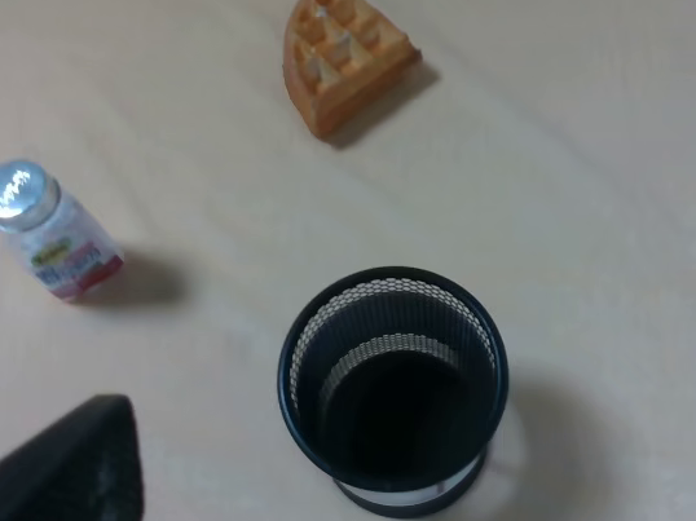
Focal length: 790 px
<question>Estimate the orange waffle wedge at (346, 53)'s real width, not how big it looks in the image. Report lengths in cm. Round it.</question>
<answer>7 cm</answer>
